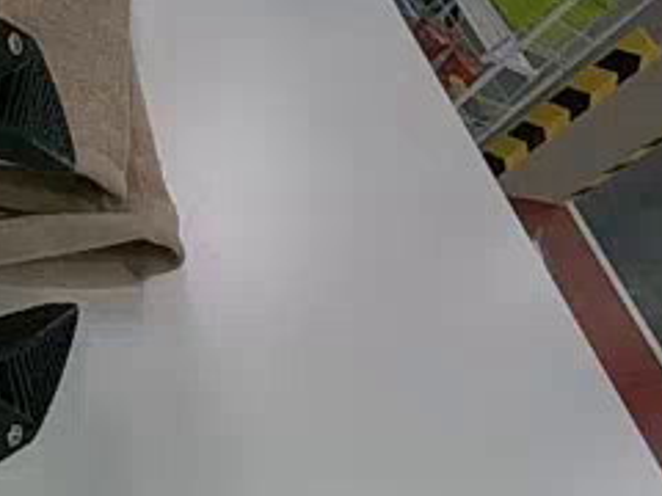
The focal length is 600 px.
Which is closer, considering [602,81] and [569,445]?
[569,445]

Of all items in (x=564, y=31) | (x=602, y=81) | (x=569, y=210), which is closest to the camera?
(x=564, y=31)

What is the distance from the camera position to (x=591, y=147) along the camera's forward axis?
2.525m

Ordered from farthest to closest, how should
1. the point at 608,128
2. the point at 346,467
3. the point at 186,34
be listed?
the point at 608,128 > the point at 186,34 > the point at 346,467

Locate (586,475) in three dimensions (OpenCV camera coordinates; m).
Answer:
(0.167, 0.150, 0.411)

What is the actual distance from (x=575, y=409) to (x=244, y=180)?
0.292m

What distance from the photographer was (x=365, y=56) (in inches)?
21.78

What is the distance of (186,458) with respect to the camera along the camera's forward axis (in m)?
0.240

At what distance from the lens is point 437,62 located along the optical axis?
5.858 feet

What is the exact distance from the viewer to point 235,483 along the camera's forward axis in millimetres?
248

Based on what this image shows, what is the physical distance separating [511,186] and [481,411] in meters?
2.389

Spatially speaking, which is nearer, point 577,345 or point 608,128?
point 577,345

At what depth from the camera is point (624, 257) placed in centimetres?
321.0

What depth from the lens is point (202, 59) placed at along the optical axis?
0.394 meters

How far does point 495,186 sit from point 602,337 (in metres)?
2.246

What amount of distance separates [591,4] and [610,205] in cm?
223.6

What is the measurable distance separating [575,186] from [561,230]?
0.709ft

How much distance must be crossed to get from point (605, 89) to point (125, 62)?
2.166 m

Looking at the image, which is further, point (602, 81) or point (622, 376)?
point (622, 376)

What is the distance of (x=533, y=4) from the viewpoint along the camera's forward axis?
1546 millimetres

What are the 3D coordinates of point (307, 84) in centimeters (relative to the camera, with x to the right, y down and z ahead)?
(-1.9, -12.7, 46.1)

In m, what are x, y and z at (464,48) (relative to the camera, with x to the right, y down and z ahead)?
(0.397, -0.602, 1.818)

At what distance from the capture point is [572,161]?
259.3cm
